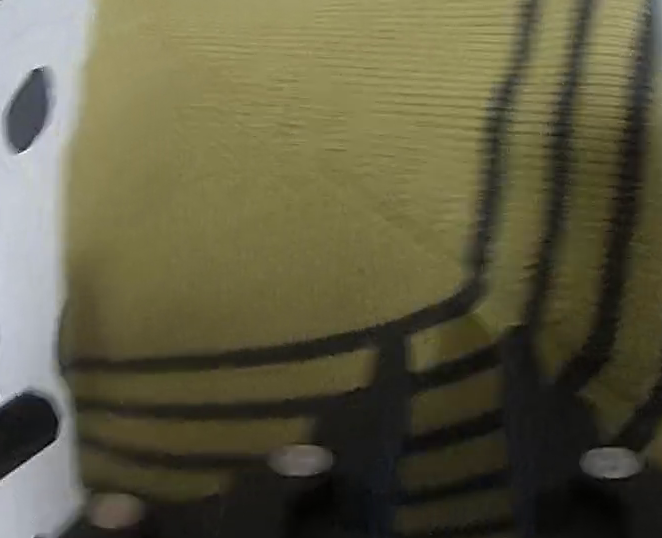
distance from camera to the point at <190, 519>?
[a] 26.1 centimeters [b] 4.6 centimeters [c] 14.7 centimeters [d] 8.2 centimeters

[d] 8.2 centimeters

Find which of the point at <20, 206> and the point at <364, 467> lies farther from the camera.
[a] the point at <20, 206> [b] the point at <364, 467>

[a] the point at <20, 206>

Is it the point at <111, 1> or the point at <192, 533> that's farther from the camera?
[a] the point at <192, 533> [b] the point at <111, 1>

[b] the point at <111, 1>

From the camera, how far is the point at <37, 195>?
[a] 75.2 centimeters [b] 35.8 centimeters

[b] 35.8 centimeters

